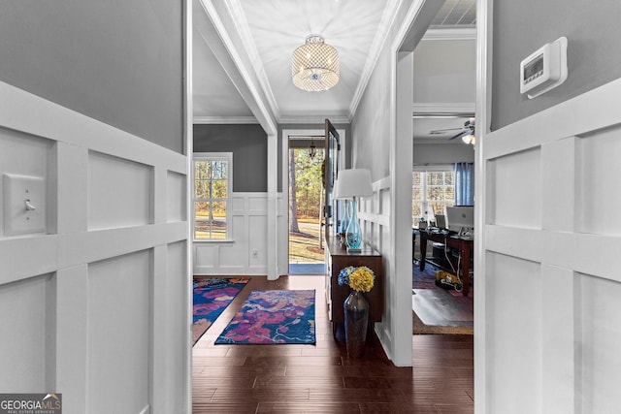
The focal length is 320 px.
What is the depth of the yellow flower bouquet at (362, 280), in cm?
237.3
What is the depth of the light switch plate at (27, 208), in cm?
62.3
